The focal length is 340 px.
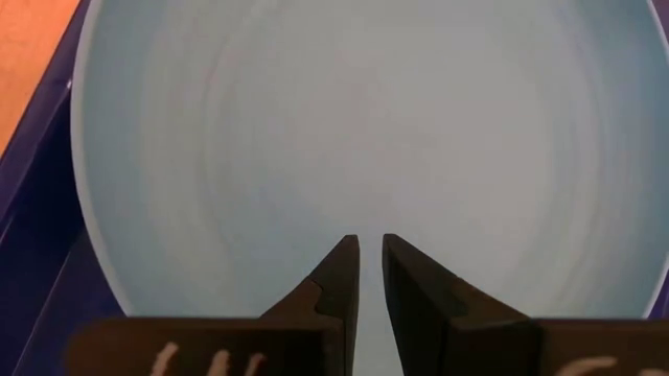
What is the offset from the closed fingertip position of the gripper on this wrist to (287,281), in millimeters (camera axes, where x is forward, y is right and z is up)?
(31, -31, -20)

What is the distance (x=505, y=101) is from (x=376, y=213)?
0.310 ft

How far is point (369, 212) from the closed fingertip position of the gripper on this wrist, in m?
0.046

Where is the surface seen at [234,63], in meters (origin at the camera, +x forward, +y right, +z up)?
(0.139, -0.042, 0.053)

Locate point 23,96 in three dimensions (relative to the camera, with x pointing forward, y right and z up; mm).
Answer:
(127, -120, 36)

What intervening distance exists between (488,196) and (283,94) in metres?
0.113

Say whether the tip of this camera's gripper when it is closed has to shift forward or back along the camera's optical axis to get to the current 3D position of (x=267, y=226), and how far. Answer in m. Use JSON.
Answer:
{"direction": "forward", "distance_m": 0.030}

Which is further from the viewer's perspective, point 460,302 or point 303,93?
point 303,93

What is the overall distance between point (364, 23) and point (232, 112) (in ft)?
0.249

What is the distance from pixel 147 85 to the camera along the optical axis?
122 mm

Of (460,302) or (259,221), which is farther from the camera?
(259,221)

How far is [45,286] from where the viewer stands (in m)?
0.122

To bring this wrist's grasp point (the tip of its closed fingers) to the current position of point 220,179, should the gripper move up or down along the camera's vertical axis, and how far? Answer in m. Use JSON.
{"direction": "up", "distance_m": 0.023}

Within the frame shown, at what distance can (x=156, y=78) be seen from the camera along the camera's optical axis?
4.86 inches

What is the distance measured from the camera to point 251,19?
0.467 feet

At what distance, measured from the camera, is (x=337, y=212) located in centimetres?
14.9

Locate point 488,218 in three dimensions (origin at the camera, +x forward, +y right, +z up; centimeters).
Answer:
(17.0, 7.7, -1.5)

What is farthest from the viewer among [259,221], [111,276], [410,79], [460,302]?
[410,79]

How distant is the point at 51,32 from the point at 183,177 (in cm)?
7.8

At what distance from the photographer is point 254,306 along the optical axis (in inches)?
5.30

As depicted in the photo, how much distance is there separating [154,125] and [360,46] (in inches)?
3.79

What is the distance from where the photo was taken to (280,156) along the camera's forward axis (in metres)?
0.143

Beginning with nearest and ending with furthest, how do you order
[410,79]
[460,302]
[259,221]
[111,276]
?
[460,302], [111,276], [259,221], [410,79]

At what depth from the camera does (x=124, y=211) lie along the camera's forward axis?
0.116 m

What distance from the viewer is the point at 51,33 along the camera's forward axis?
13.0cm

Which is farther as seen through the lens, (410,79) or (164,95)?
(410,79)

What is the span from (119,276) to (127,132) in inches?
1.96
